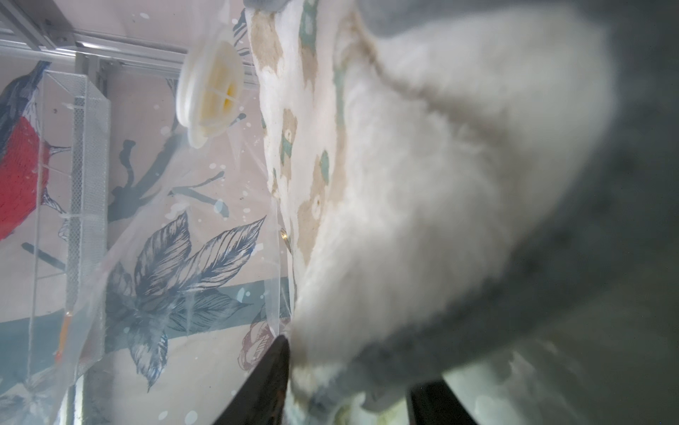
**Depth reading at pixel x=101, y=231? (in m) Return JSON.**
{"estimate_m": 0.424}

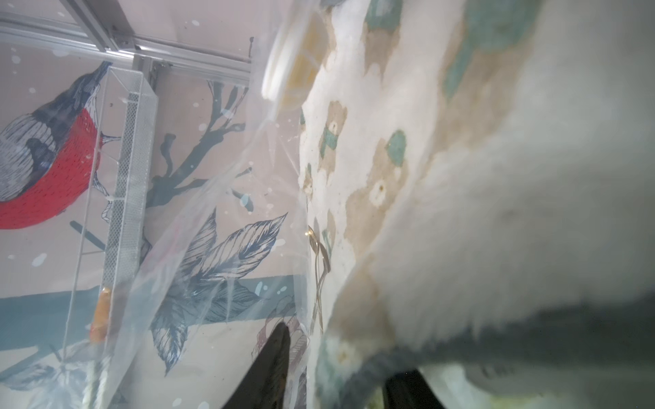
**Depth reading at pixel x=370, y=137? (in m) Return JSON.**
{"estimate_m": 0.159}

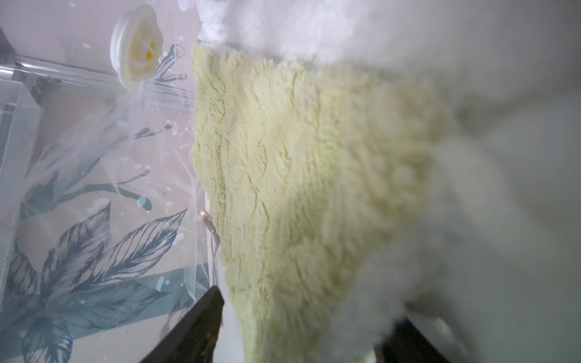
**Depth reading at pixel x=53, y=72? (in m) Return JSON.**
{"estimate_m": 0.473}

